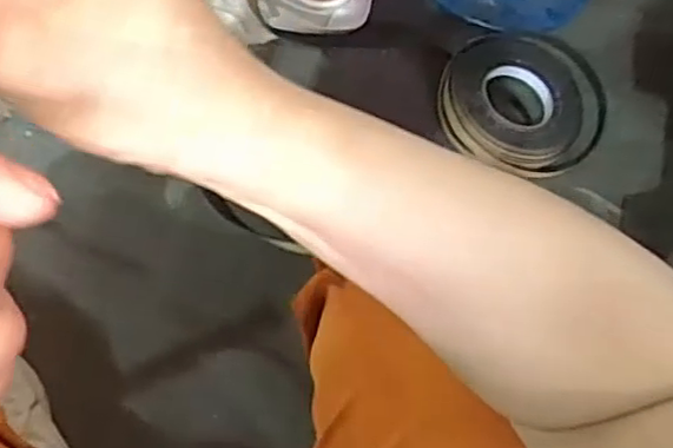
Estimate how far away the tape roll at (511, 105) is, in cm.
81.1
